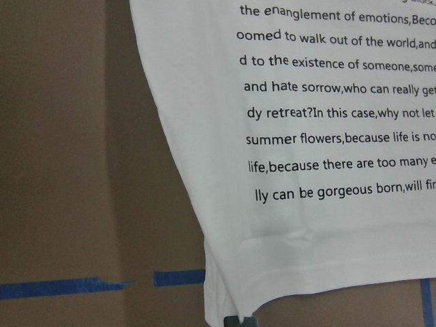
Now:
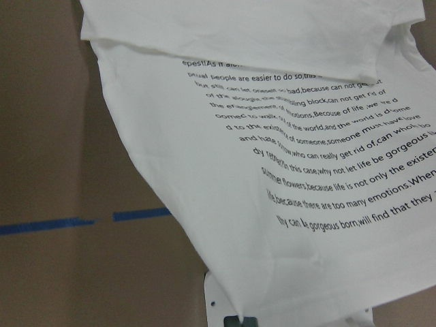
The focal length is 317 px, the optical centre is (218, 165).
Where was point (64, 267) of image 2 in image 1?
out of view
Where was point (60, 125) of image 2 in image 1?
[79, 126]
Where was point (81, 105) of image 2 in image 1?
[114, 97]
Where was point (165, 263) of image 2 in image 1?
out of view
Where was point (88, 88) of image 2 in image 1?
[127, 72]
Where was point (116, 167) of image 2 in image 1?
[162, 196]
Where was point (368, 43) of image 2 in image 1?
out of view
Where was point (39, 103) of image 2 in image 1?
[50, 91]
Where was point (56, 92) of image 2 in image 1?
[77, 77]
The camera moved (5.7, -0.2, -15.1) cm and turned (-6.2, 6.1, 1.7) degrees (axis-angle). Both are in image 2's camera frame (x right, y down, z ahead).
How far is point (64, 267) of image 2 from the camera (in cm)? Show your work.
Same point in image 1: out of view, so can't triangulate
Depth ≈ 36.0 cm
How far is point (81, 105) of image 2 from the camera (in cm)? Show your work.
Same point in image 1: (114, 97)
Lens distortion: small
Corrected for the turn = (114, 97) rotated by (6.2, -6.1, -1.7) degrees = (69, 60)
Shift in y = 60 − 105 = -45 px
Pixels from centre = 60 − 165 = -105 px
Depth = (focal length × move down − pixels from centre × move ahead) / shift = (317 × (-0.2) − (-105) × (-15.1)) / (-45) = (-63.4 − 1585.5) / (-45) = -1648.9 / (-45) = 36.6 cm
